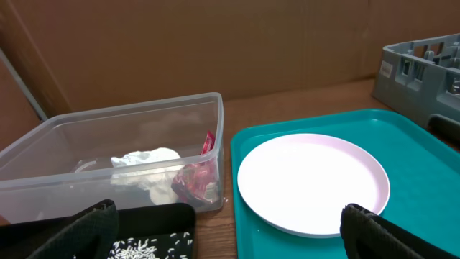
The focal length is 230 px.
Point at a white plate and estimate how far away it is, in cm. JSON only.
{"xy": [309, 173], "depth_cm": 33.2}
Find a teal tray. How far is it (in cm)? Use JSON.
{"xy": [419, 161], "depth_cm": 32.5}
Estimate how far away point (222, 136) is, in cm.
28.9
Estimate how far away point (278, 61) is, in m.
0.570
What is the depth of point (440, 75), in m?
0.354
